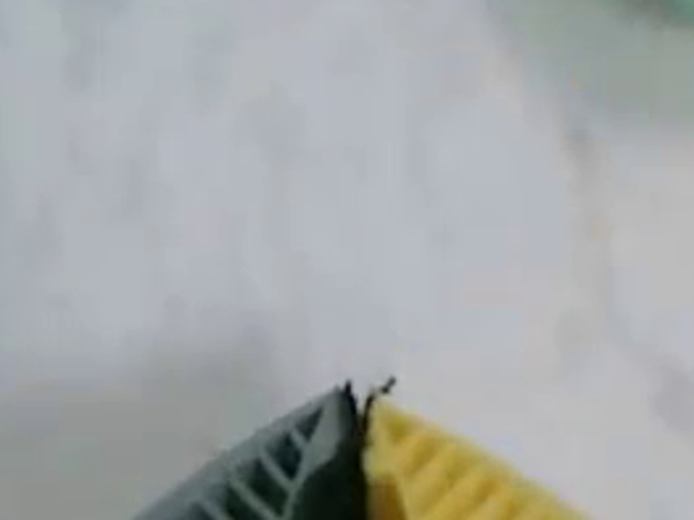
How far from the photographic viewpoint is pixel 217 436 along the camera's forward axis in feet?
0.500

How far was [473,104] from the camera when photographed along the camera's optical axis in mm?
152

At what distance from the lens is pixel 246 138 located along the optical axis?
0.156 m

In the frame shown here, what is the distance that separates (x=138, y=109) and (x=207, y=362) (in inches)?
1.37

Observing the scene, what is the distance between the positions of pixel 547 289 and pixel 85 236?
6.0 centimetres

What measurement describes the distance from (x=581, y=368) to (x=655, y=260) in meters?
0.016

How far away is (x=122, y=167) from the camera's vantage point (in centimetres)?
15.8

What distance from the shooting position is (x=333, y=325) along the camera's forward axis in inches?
5.95

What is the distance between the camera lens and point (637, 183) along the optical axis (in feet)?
0.482

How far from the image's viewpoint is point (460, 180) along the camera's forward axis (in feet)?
0.495

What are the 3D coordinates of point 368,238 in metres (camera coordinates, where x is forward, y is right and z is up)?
(0.152, 0.003, 0.003)

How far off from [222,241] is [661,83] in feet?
0.196

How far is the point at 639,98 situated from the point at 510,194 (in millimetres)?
20

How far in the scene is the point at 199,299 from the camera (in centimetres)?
15.4

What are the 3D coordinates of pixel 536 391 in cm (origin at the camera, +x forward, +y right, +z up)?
(14.6, 2.3, -1.6)

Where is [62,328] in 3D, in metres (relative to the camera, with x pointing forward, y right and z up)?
(0.156, -0.036, -0.009)

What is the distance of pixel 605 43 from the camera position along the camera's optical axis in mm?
146
